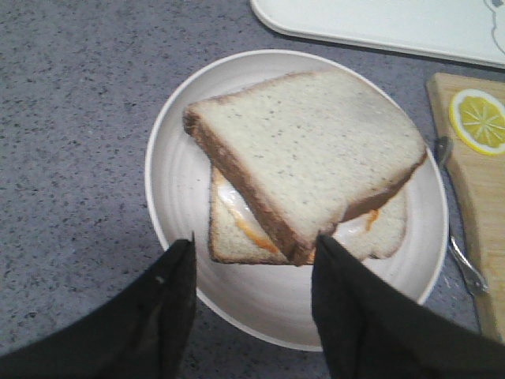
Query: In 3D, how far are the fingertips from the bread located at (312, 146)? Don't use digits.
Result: Thirteen centimetres
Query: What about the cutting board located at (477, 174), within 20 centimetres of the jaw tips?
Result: No
